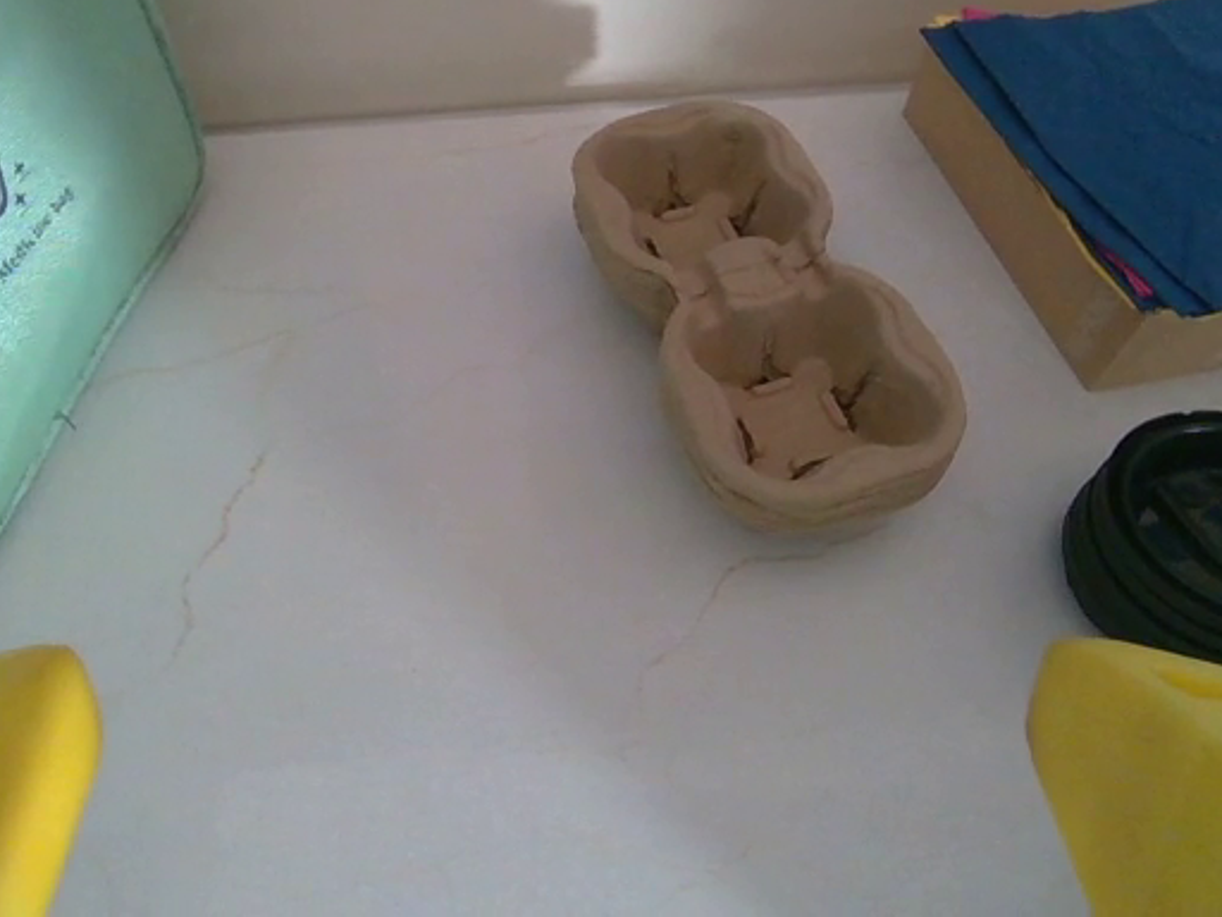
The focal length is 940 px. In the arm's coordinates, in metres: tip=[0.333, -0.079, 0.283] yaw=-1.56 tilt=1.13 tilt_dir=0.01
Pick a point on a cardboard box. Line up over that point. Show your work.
Cardboard box: at (1118, 345)
Spot straight below the gripper: below the picture
Error right in the picture ≈ 0.246 m
Error up in the picture ≈ 0.222 m
Picture right, in the arm's axes = (cos(yaw), sin(yaw)) = (cos(-1.56), sin(-1.56)) = (0.011, -1.000)
Picture up, in the arm's axes = (-sin(yaw), cos(yaw)) = (1.000, 0.011)
Move = error right * picture right + error up * picture up = 0.246 * (0.011, -1.000) + 0.222 * (1.000, 0.011) = (0.225, -0.244) m
Target = tip + move = (0.333, -0.079) + (0.225, -0.244) = (0.558, -0.323) m
Distance to move = sqrt(0.225^2 + (-0.244)^2) = 0.332 m
Lined up before the move (within 0.02 m)? 0.332 >= 0.02, so no
